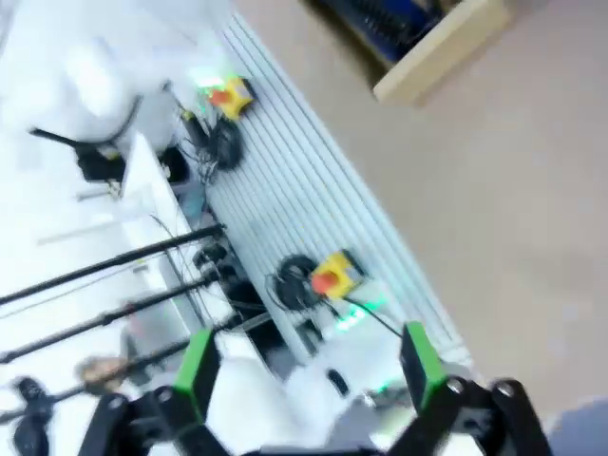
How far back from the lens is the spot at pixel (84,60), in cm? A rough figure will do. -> The spot at pixel (84,60) sits about 59 cm away.
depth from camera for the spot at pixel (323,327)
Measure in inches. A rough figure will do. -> Its depth is about 32 in.
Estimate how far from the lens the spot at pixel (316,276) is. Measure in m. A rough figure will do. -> About 0.68 m.
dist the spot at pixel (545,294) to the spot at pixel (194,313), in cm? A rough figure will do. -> Roughly 101 cm.
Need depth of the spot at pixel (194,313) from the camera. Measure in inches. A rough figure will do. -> Depth: 43 in.
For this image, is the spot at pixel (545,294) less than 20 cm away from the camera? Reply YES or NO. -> NO
